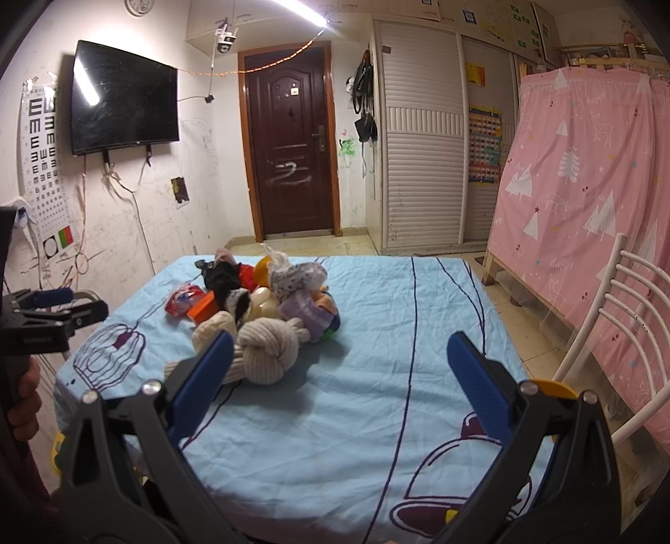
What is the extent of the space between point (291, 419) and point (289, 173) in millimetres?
2505

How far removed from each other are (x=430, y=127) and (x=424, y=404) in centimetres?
202.1

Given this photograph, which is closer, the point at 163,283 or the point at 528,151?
the point at 163,283

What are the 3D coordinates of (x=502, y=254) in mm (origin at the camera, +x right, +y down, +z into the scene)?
(1054, -60, 1428)

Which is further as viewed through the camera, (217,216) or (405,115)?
(217,216)

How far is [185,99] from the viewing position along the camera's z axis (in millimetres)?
1409

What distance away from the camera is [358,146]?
230.6cm

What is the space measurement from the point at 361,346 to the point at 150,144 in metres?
1.657

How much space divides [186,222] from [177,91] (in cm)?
102.4

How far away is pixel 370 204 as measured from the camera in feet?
7.686

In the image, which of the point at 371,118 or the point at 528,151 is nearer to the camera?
the point at 528,151

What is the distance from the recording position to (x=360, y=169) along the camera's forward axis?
7.915 feet

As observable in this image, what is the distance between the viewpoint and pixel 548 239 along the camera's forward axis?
1046mm

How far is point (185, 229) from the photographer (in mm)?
1650

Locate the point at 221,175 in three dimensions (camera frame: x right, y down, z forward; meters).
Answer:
(-1.192, -0.888, 2.305)

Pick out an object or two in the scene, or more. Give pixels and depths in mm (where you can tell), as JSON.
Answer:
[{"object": "white chair", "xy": [598, 311]}, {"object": "pink curtain", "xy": [586, 188]}, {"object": "knotted cloth", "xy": [270, 349], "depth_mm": 197}]

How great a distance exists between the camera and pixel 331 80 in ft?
6.525

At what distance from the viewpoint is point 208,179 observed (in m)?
2.038
